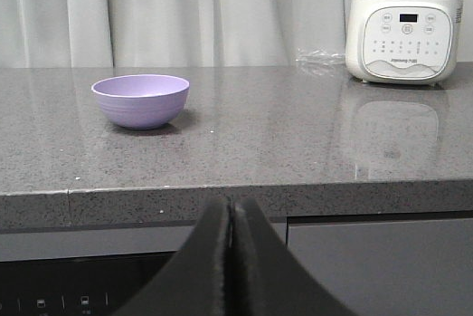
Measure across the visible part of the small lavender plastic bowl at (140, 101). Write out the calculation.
Physical size ≈ 11.5 cm
Endpoints: (97, 101), (184, 101)
Size in the image = 184 − 97 = 87 px
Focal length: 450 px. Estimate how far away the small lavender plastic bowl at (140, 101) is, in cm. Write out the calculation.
Distance = focal length × physical size ÷ size in the image = 450 × 11.5 ÷ 87 = 59.5 cm
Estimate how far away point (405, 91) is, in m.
0.836
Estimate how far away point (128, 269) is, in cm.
50.4
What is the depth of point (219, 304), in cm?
7.1
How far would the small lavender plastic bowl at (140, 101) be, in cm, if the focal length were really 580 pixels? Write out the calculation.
Distance = focal length × physical size ÷ size in the image = 580 × 11.5 ÷ 87 = 76.7 cm
